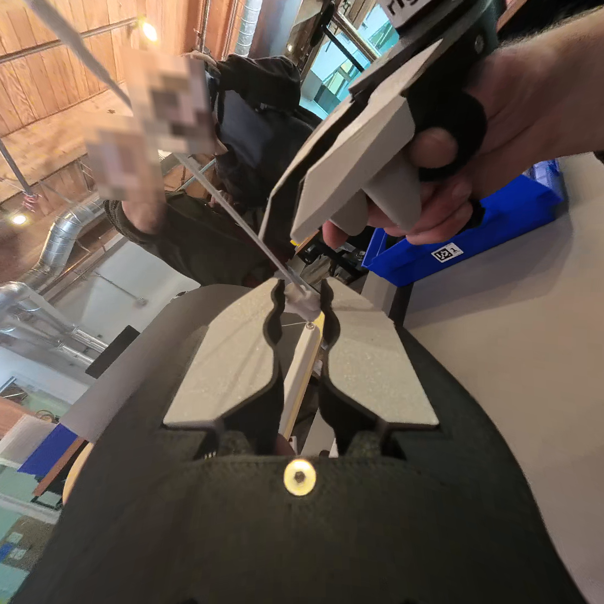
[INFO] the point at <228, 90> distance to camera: 1010 mm
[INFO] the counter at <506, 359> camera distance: 285 mm
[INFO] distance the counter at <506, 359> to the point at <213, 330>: 331 mm
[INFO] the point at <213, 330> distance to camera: 91 mm
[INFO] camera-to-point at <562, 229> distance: 322 mm
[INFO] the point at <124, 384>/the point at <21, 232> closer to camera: The point at <124, 384>
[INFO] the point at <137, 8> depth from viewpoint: 2645 mm
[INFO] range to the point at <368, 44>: 4872 mm
